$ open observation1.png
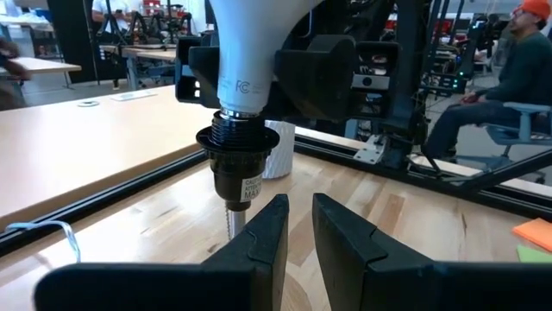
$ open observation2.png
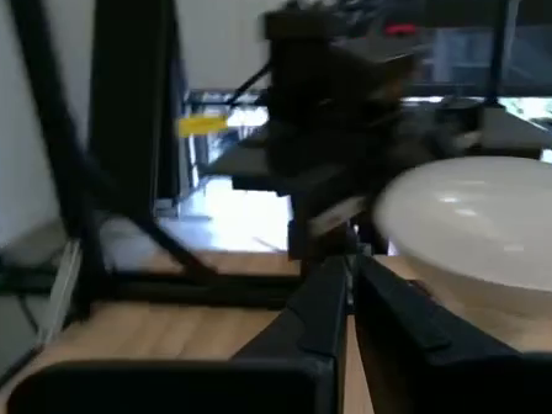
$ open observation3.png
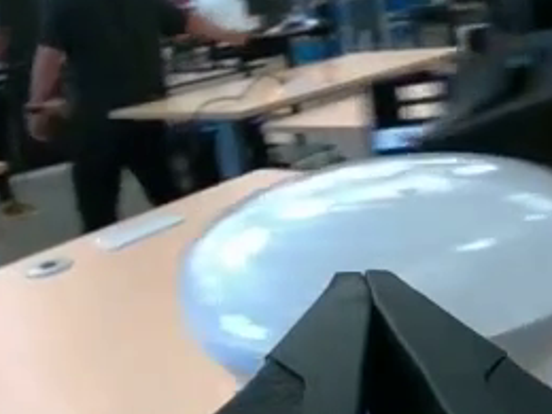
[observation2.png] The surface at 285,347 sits 2.4 inches from the camera.
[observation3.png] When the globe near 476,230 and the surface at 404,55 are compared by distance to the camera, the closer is the globe near 476,230.
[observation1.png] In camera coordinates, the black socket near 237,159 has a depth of 6.7 inches.
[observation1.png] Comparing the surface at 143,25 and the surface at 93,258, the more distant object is the surface at 143,25.
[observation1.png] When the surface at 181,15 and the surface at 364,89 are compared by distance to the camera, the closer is the surface at 364,89.
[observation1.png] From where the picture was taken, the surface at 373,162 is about 23.8 inches away.
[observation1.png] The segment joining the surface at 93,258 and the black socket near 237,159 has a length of 12.1 inches.
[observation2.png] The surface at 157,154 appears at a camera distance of 111.7 inches.
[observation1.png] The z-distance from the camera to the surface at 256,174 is 7.2 inches.
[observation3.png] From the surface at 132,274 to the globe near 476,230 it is 39.9 inches.
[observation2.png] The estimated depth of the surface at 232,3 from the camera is 105.0 inches.
